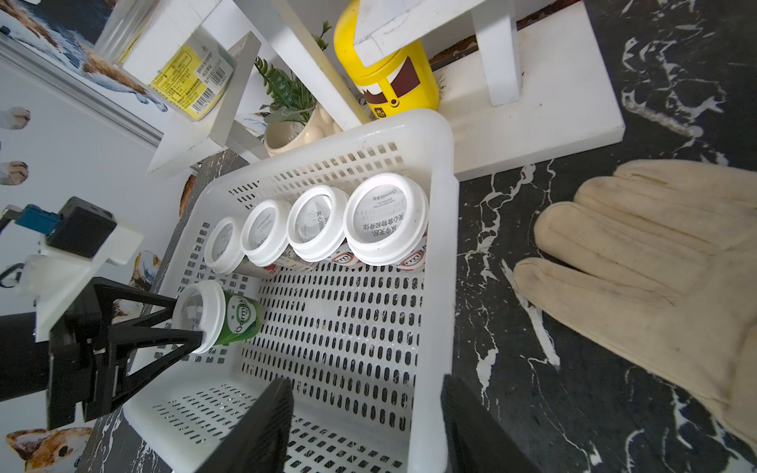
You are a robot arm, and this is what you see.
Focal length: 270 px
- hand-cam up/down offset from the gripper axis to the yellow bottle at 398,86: up: 97 mm
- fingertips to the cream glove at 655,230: 215 mm
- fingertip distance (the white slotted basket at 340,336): 196 mm
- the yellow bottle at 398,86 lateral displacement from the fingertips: right: 28 mm
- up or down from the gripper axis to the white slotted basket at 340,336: down
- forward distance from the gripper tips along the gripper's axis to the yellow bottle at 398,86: 231 mm
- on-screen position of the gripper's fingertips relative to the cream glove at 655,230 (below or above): below
